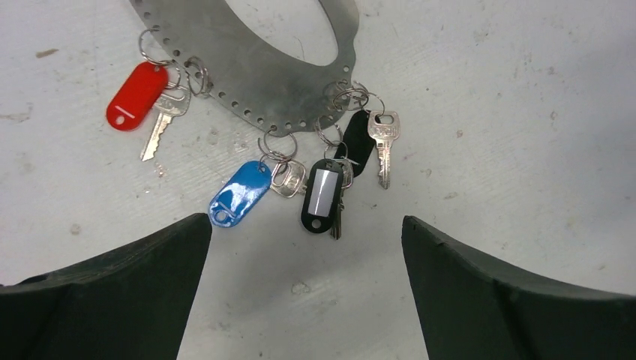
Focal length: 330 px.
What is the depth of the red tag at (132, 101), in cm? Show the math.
Real size ≈ 4.6 cm
Opposite edges: (115, 127), (157, 66)
Size in the image = √((157 − 115)² + (127 − 66)²) = 74 px
Depth = focal length × real size ÷ size in the image = 330 × 4.6 ÷ 74 = 20.5 cm
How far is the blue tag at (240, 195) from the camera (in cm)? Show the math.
Real size ≈ 2.2 cm
Opposite edges: (227, 183), (252, 206)
Size in the image = √((252 − 227)² + (206 − 183)²) = 34 px
Depth = focal length × real size ÷ size in the image = 330 × 2.2 ÷ 34 = 21.4 cm
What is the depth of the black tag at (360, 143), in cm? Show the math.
Real size ≈ 2.1 cm
Opposite edges: (343, 135), (372, 149)
Size in the image = √((372 − 343)² + (149 − 135)²) = 32 px
Depth = focal length × real size ÷ size in the image = 330 × 2.1 ÷ 32 = 21.7 cm
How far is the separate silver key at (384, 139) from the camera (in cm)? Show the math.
Real size ≈ 5.2 cm
Opposite edges: (384, 112), (384, 187)
Size in the image = 187 − 112 = 75 px
Depth = focal length × real size ÷ size in the image = 330 × 5.2 ÷ 75 = 22.9 cm
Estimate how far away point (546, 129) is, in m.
0.240
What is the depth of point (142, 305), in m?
0.092
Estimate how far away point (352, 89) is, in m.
0.219
